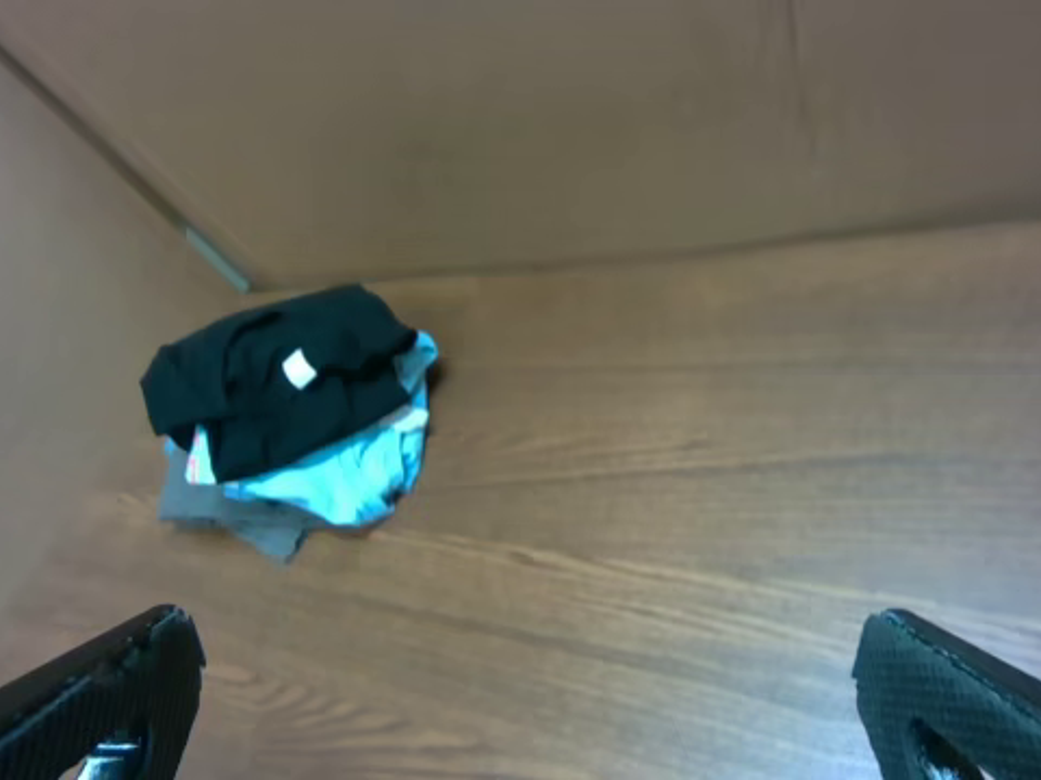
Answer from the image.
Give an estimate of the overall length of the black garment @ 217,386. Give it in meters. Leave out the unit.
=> 0.258
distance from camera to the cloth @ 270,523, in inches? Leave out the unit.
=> 29.8
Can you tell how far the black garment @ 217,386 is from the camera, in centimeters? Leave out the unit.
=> 71.2
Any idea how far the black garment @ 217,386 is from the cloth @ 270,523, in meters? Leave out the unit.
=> 0.158
